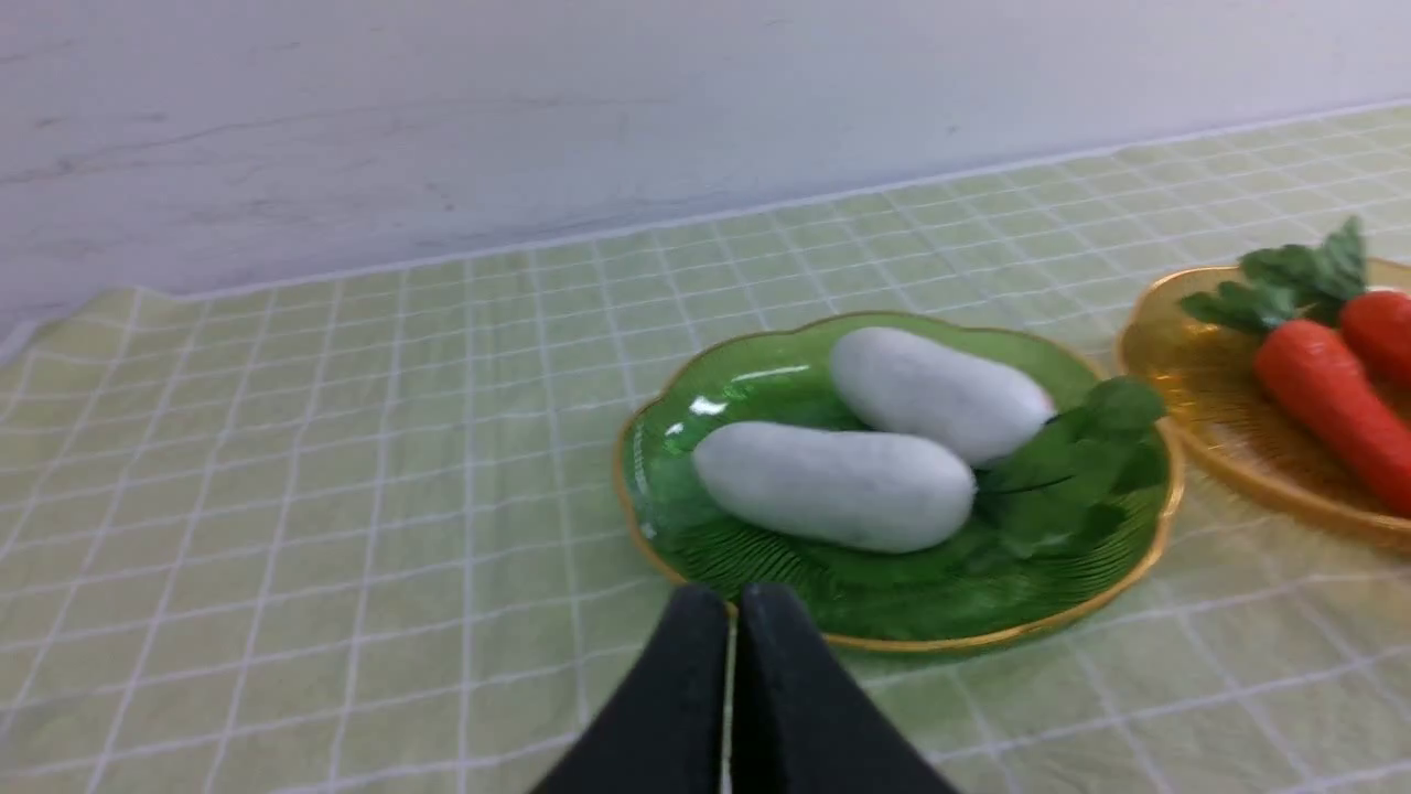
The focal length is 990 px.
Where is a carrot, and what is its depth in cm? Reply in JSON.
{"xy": [1310, 373], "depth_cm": 48.4}
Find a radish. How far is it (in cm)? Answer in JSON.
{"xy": [869, 492], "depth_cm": 41.7}
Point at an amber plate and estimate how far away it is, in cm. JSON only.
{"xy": [1183, 354], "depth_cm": 54.1}
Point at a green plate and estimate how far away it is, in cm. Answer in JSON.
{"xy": [913, 602], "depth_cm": 42.3}
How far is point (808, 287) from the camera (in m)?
0.679
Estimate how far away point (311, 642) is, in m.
0.439
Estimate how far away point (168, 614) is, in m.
0.464
